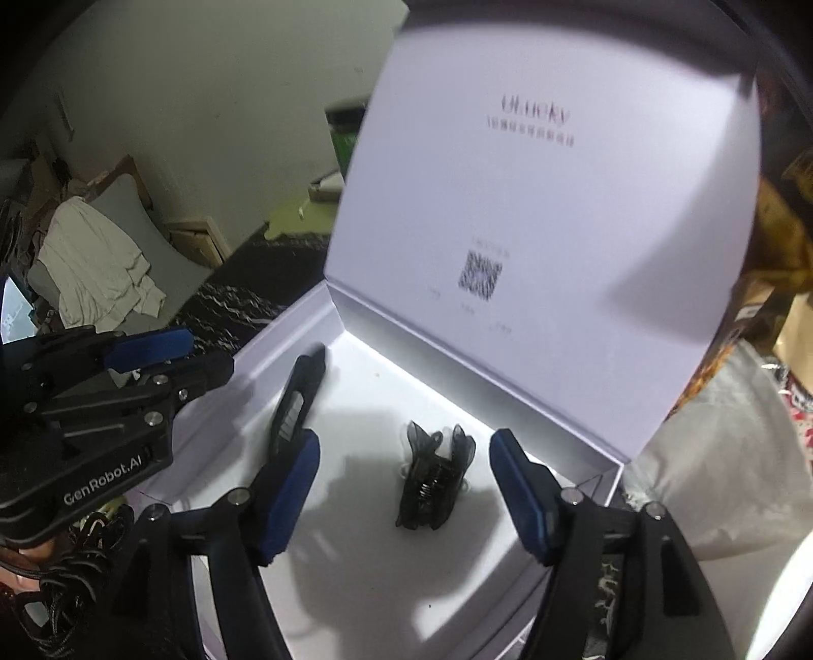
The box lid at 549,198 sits 0.114 m from the camera.
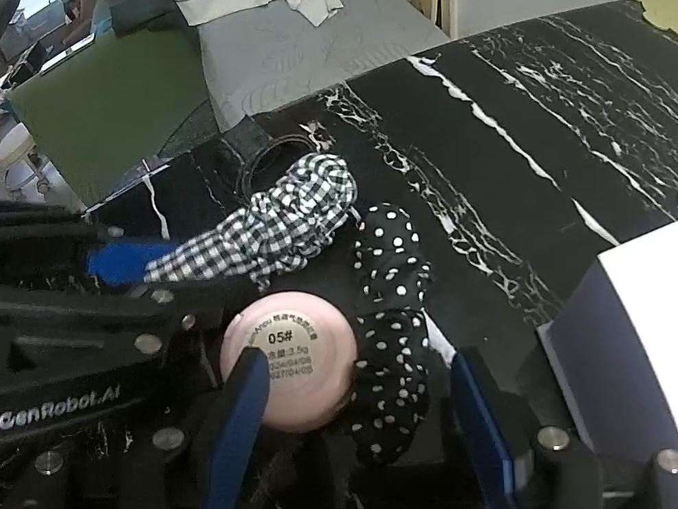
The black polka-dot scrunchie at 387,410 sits 0.123 m from the camera.
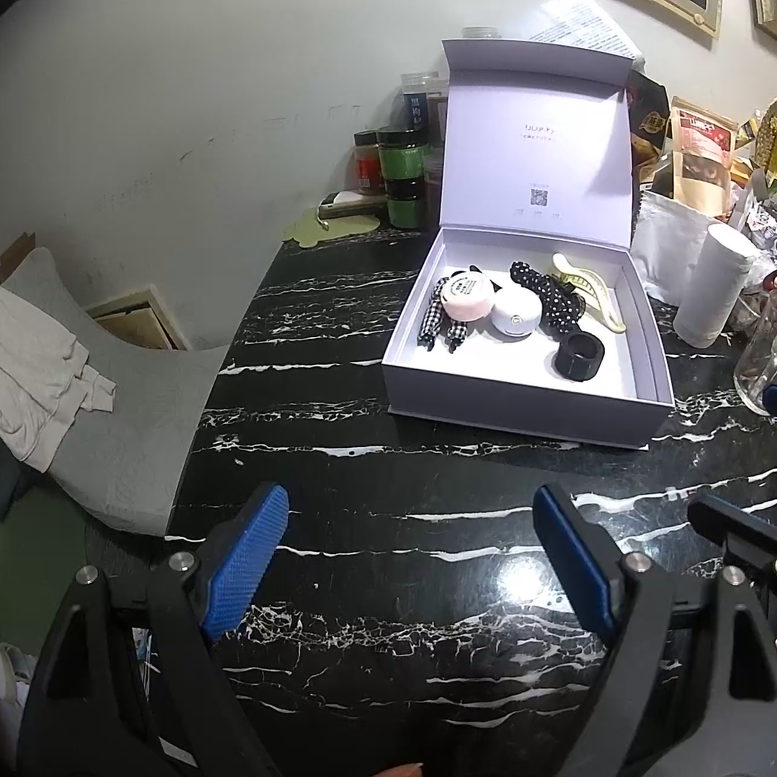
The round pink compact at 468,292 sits 0.324 m from the camera.
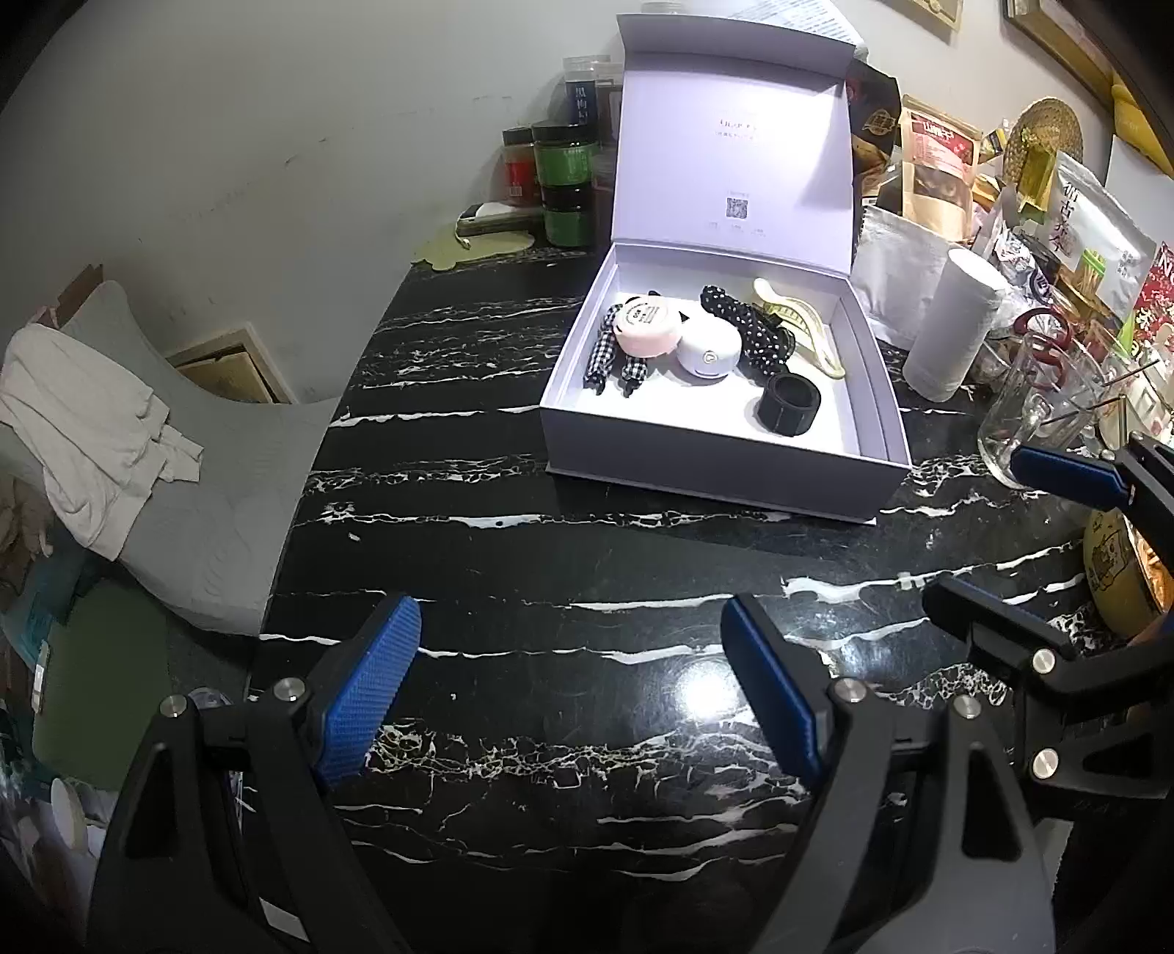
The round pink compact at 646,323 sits 0.306 m from the camera.
